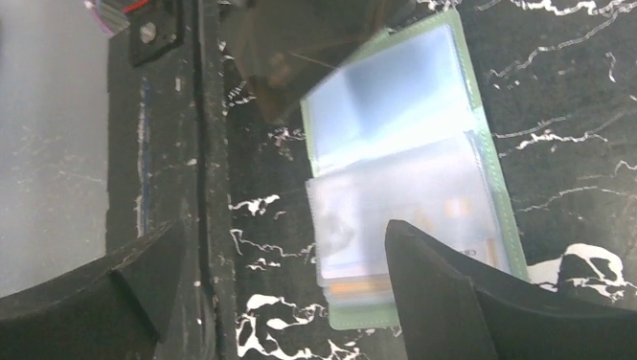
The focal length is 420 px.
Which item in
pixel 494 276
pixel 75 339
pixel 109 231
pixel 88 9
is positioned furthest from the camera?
pixel 88 9

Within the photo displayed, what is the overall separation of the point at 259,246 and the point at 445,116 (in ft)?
0.48

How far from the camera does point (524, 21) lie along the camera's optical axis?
213 mm

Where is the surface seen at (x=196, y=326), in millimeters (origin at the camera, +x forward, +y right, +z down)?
(302, -91, 109)

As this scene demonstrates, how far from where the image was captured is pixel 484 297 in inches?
3.08

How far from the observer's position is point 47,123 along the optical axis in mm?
477

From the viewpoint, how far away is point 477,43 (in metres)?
0.22

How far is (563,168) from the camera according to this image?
0.638ft

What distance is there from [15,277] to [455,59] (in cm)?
51.8

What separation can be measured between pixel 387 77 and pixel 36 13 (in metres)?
0.56

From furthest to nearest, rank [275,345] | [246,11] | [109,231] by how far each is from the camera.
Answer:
[109,231] → [275,345] → [246,11]

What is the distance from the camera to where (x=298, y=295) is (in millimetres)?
257

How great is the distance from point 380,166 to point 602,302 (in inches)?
4.43

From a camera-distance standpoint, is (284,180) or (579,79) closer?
(579,79)

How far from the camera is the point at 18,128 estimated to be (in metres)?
0.52

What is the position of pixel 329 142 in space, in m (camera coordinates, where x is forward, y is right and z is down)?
(0.252, 0.006, -0.023)

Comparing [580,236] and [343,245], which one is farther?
[343,245]

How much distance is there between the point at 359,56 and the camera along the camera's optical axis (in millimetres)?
249

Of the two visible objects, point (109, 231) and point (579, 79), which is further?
point (109, 231)

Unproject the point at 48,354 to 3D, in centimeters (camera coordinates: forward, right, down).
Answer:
(6.2, -4.2, 2.7)

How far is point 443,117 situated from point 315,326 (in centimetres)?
14.0

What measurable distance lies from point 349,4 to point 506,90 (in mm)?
100

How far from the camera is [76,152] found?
0.43m
